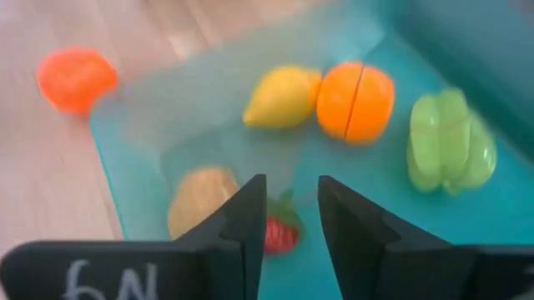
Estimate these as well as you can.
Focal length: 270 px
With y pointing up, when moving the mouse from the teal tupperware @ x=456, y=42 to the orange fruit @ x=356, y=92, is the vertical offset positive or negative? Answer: negative
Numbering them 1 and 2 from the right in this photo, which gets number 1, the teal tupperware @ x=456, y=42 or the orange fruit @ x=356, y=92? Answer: the teal tupperware
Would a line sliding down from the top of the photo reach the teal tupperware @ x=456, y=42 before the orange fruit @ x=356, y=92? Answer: yes
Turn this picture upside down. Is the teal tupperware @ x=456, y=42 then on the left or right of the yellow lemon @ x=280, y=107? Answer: left
